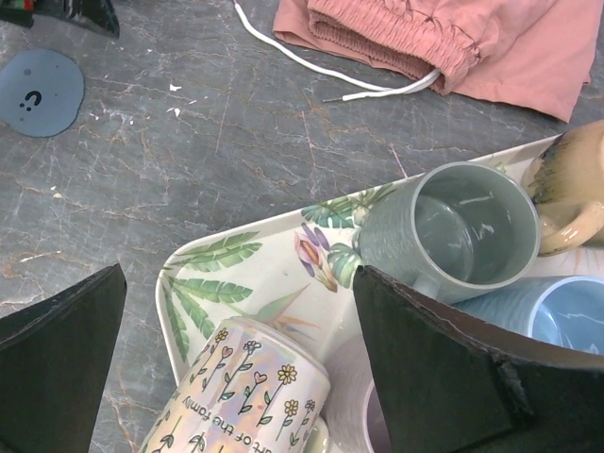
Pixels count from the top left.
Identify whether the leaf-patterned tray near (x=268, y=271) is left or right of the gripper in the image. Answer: right
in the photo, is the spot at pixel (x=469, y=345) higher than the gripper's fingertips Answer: no
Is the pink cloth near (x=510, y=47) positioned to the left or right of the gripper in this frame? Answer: right
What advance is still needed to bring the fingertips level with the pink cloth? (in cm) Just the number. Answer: 29.8
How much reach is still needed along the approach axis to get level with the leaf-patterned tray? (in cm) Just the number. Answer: 10.5
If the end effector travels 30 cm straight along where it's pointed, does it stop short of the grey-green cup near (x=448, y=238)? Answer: no
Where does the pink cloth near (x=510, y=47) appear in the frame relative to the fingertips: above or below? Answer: above
